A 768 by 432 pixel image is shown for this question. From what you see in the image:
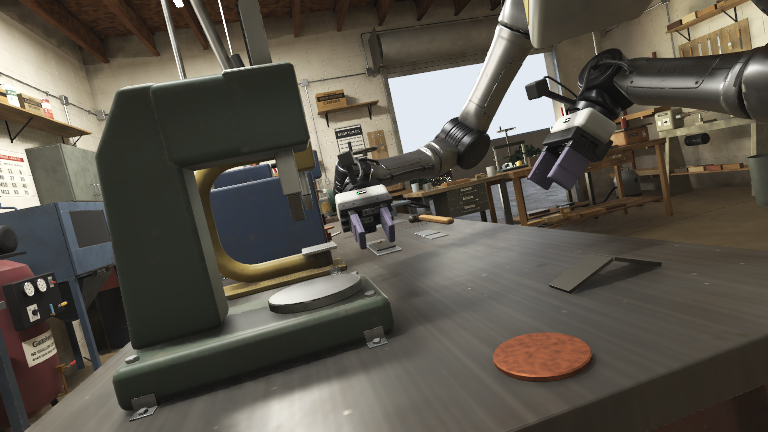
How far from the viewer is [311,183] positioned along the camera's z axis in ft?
4.022

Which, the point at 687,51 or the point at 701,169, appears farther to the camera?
the point at 687,51

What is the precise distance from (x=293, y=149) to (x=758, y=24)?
657.9 centimetres

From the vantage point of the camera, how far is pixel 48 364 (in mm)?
2469

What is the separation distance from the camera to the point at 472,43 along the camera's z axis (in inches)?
238.89

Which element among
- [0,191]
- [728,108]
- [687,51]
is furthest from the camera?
[687,51]

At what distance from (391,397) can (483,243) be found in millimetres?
592

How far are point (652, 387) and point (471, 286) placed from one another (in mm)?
312

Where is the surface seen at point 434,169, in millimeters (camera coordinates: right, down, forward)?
(114, -105, 915)

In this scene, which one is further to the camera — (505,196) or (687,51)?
(687,51)

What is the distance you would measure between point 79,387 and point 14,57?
4902mm

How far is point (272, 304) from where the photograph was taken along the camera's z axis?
49.5 centimetres

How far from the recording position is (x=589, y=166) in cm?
430.9

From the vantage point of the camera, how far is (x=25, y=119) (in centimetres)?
361.6

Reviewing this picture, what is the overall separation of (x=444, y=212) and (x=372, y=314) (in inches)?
149.24

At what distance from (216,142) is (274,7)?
593.3 centimetres

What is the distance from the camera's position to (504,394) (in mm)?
307

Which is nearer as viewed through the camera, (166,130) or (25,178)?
(166,130)

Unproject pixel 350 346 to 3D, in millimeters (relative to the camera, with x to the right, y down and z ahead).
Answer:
(-38, 150, 466)

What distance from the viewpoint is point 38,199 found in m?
3.734

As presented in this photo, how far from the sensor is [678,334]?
0.338 metres

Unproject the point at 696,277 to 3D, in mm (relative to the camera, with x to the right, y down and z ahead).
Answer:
(344, 68, 447)

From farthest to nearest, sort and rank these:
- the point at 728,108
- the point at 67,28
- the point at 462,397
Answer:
1. the point at 67,28
2. the point at 728,108
3. the point at 462,397
